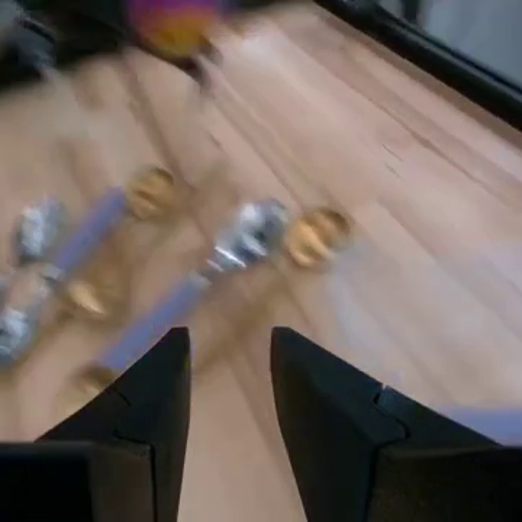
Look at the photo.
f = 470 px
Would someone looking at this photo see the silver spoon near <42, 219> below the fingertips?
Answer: no
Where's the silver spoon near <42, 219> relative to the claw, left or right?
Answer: left
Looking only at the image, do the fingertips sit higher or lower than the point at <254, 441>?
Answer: higher
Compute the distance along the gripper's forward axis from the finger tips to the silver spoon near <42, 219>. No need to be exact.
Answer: 22 cm
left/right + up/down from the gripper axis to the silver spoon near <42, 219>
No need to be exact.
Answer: left by 12 cm; down by 3 cm
